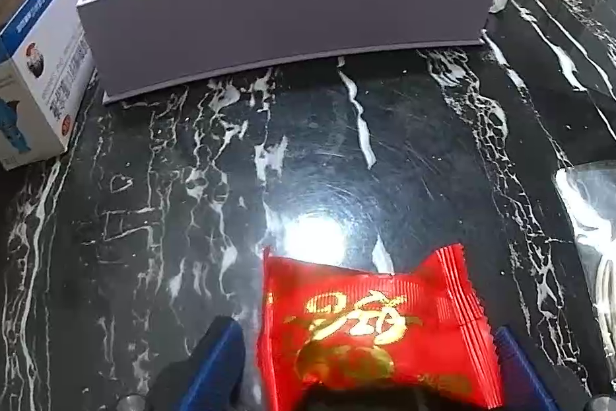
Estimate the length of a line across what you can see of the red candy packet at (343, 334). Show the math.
Actual size ≈ 6.3 cm
Opposite edges: (258, 342), (488, 322)
Apparent size = √((488 − 258)² + (342 − 322)²) = 231 px
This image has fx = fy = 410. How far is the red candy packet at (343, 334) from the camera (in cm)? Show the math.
Depth = focal length × actual size / apparent size = 410 × 6.3 / 231 = 11.2 cm
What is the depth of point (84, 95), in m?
0.174
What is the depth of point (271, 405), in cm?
10.0
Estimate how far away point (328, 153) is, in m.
0.167
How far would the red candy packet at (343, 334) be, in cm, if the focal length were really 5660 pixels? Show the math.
Depth = focal length × actual size / apparent size = 5660 × 6.3 / 231 = 154.4 cm
